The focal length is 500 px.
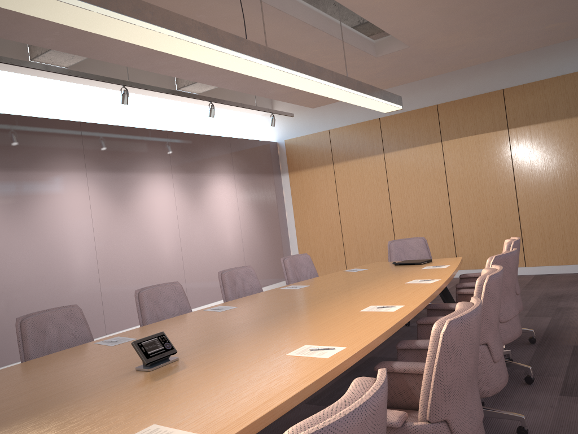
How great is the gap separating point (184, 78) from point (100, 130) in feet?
6.70

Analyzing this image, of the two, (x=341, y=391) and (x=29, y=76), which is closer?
(x=341, y=391)

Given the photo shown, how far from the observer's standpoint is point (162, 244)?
7762 mm

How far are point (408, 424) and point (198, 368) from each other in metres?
0.97

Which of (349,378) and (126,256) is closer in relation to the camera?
(349,378)

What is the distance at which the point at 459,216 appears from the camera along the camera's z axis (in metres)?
8.65

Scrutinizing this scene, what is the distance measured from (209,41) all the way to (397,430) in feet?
7.34

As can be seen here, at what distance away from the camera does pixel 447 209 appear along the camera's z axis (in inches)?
345

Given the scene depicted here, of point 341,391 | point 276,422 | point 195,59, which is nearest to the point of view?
point 195,59

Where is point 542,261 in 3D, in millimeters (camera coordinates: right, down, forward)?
(4042, 715, 7975)

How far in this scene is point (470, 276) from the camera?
15.9 feet

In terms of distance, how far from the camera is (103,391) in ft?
6.89

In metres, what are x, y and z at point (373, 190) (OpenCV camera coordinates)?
(1.61, -0.51, 9.50)

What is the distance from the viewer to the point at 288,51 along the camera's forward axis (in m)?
5.19

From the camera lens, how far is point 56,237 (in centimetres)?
633

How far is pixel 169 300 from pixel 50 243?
280cm

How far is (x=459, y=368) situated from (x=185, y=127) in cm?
783

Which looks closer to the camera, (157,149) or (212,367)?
(212,367)

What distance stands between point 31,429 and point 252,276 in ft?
11.1

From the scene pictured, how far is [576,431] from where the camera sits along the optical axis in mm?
2787

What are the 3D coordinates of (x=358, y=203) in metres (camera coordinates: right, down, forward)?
(1.35, -0.27, 9.69)

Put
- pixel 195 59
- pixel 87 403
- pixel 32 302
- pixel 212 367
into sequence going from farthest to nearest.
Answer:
1. pixel 32 302
2. pixel 195 59
3. pixel 212 367
4. pixel 87 403

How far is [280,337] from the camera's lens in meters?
2.68
